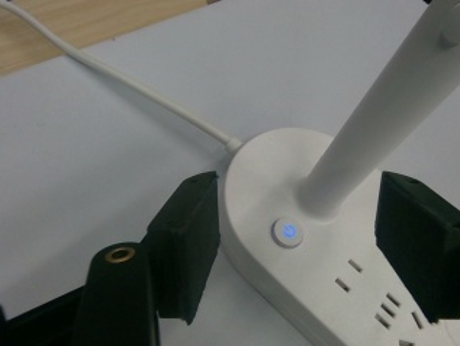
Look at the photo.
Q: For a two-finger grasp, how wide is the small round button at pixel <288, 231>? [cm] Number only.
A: 1.5
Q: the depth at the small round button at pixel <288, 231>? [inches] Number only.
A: 6.1
